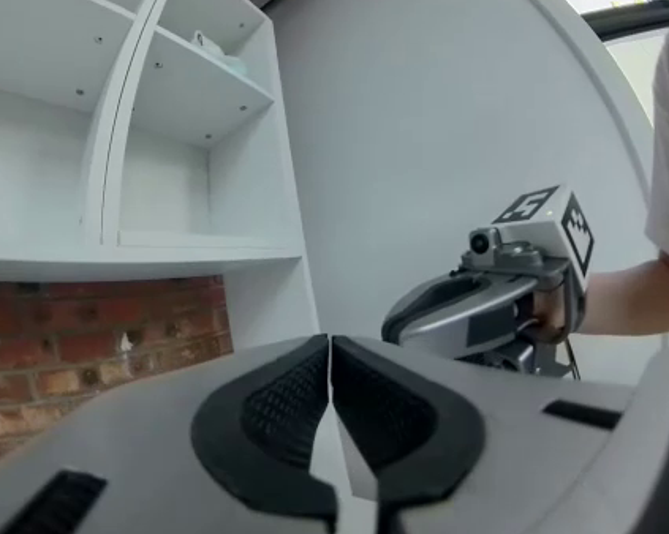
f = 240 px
If you stretched a string from point x=516, y=261 straight to point x=514, y=59, how long would it be (inches)? Return JSON.
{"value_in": 27.6}
Point x=239, y=340 — depth (inches)? Return JSON.
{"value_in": 20.3}
What's the camera depth reading for point x=285, y=18 (inches)? Return JSON.
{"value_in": 30.8}
